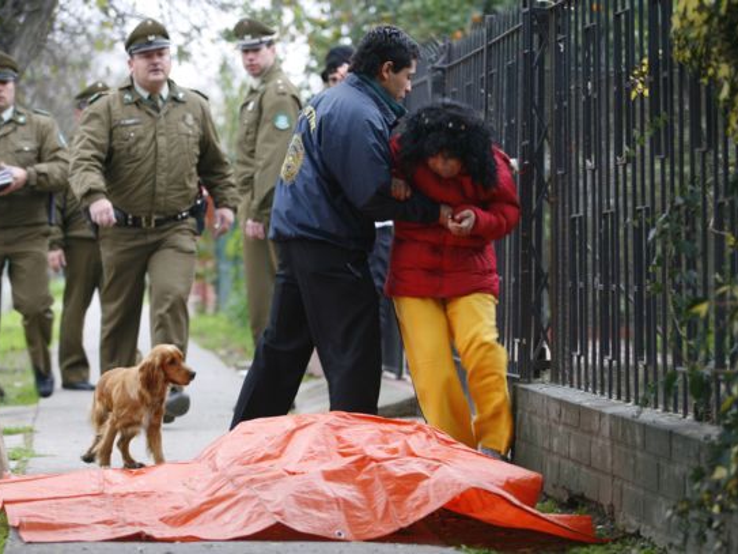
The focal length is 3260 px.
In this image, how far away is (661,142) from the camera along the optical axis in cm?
1217

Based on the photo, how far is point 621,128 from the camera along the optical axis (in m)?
13.2

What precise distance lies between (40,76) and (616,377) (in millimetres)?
33709

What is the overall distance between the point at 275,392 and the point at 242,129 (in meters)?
7.25

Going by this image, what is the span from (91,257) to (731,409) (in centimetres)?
1793

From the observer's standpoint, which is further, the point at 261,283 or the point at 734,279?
the point at 261,283

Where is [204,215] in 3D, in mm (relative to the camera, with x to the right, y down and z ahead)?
(-1062, -395, 21042)

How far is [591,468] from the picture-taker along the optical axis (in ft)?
43.6

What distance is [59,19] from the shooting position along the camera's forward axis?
36.4m

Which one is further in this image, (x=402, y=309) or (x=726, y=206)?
(x=402, y=309)

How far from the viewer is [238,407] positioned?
16.2 m

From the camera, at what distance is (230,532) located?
1199cm

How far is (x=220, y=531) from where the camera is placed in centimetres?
1204

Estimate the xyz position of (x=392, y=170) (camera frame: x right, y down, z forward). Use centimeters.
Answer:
(10, -48, 1478)

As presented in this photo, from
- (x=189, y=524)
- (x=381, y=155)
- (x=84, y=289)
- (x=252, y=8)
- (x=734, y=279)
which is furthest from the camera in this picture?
(x=252, y=8)

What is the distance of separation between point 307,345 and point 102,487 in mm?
2919

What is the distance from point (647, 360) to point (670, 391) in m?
2.38

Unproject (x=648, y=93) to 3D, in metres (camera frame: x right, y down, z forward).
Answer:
(1.06, -0.70, 12.37)

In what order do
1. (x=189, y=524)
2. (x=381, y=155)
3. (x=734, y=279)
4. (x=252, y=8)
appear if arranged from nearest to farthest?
(x=734, y=279) < (x=189, y=524) < (x=381, y=155) < (x=252, y=8)

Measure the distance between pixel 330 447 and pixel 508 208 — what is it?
2.04 meters

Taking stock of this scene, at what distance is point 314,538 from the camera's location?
39.2 ft

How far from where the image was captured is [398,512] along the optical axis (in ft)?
40.3
